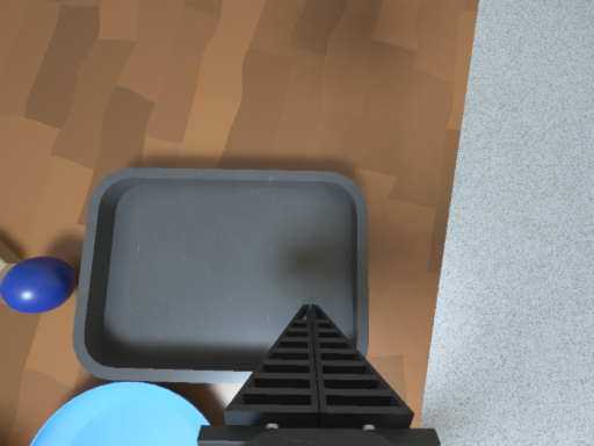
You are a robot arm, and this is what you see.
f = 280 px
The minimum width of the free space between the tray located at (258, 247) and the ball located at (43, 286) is 1.2cm.
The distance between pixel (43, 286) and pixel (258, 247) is 14.3cm.
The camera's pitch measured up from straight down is 8 degrees.
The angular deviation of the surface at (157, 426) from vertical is 90 degrees.
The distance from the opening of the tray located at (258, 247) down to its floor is 1.8cm.
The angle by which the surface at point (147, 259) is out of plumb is 90 degrees.
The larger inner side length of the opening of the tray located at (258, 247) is 18.4cm.
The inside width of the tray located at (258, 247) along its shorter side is 13.0cm.
